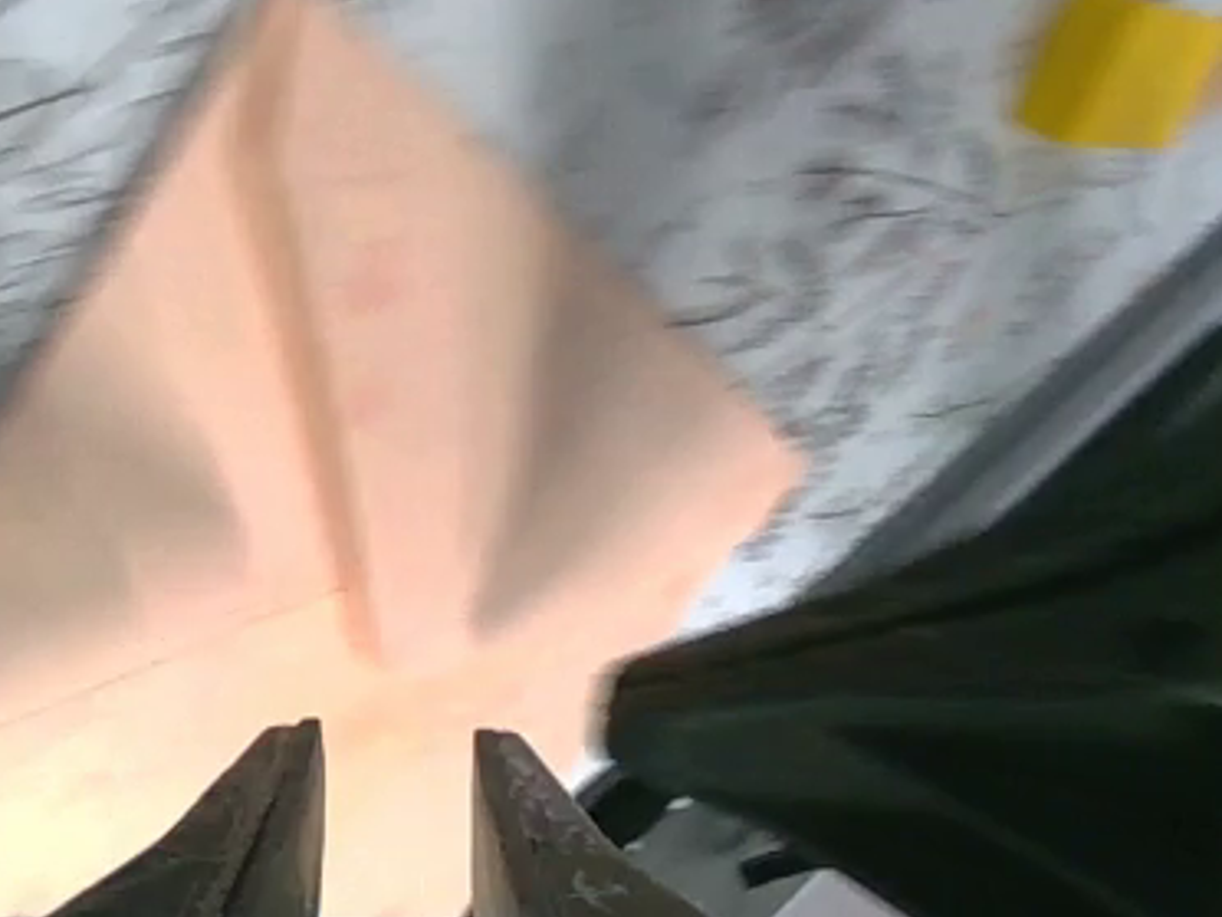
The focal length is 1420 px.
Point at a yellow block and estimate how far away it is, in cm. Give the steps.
Position in the image: (1131, 50)
Edges: (1101, 145), (1149, 2)
Apparent size = sqrt((1149 - 1101)**2 + (145 - 2)**2) = 151 px
Actual size ~ 2.5 cm
Depth = focal length * actual size / apparent size = 1420 * 2.5 / 151 = 23.5 cm
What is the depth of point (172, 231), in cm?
14.1
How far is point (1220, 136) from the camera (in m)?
0.328
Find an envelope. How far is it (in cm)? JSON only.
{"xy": [366, 481], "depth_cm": 18.4}
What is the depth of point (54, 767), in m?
0.174
